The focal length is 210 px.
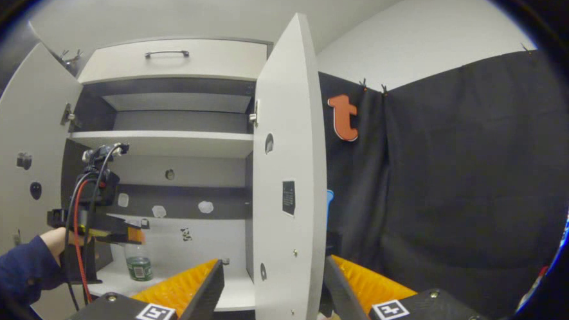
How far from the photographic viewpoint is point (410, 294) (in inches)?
2.90

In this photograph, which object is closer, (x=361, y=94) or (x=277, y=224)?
(x=277, y=224)

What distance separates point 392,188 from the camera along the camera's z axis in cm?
100.5

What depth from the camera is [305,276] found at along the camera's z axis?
179 millimetres

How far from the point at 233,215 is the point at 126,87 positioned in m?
0.58

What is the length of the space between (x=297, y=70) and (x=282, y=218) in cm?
21.4

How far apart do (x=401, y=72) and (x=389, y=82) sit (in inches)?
5.28

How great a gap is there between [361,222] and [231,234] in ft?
2.08

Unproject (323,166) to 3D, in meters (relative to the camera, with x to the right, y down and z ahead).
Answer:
(0.037, 0.006, 0.191)

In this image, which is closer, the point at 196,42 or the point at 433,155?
the point at 196,42

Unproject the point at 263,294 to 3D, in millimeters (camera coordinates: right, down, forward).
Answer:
(-37, 300, 324)

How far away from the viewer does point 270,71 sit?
0.35 metres

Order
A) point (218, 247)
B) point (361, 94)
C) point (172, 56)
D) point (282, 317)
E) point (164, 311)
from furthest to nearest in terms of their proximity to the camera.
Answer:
point (361, 94), point (218, 247), point (172, 56), point (282, 317), point (164, 311)

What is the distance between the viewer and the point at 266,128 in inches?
14.06

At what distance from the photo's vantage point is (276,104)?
1.012 ft

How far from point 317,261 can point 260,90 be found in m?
0.38

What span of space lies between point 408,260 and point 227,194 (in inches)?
37.82

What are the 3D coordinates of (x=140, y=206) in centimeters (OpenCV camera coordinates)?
(-48.5, 17.0, 55.5)

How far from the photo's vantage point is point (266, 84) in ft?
1.24

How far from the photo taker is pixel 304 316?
0.17 metres

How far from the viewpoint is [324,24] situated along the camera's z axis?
1700 mm

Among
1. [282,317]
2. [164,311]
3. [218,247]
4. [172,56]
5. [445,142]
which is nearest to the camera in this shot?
[164,311]
